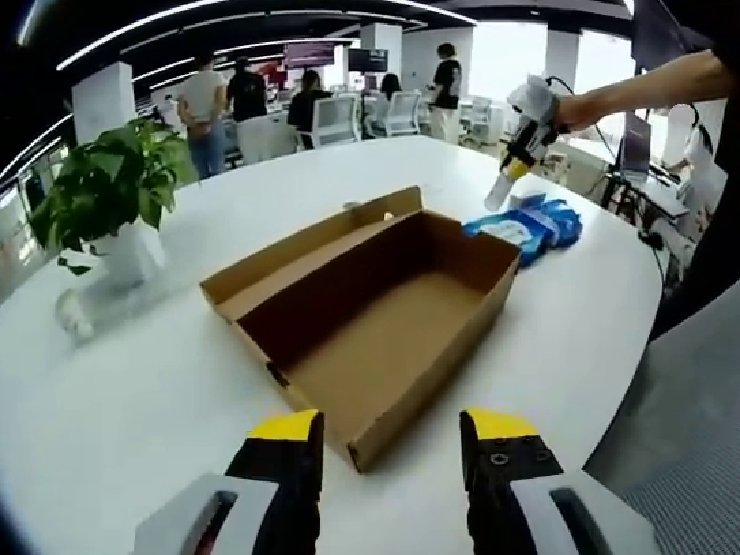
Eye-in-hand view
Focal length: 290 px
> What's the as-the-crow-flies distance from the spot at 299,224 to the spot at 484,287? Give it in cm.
Roughly 37.0 cm
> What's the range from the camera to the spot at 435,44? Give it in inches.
Roughly 174.3 in
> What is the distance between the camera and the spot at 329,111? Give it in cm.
Roughly 238.5 cm
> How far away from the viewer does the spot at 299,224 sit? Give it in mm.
Roughly 558 mm
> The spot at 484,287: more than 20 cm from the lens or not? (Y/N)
Y
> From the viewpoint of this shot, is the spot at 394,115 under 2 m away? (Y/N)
N
